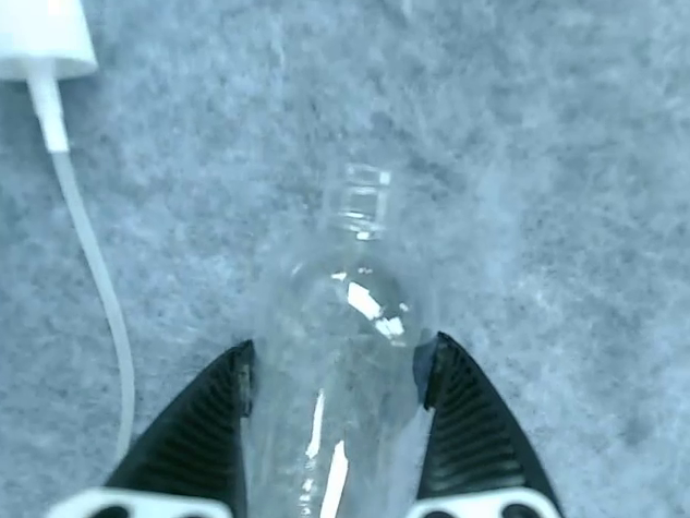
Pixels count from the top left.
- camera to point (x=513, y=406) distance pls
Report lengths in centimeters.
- ~13.3 cm
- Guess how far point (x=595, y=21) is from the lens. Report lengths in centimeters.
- ~10.6 cm
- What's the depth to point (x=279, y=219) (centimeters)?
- ~11.9 cm
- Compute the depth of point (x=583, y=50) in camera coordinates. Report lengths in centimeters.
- ~10.8 cm
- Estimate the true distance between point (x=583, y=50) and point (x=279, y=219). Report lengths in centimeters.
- ~7.9 cm
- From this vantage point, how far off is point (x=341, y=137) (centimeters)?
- ~11.3 cm
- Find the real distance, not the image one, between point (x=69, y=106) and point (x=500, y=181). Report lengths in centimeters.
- ~10.1 cm
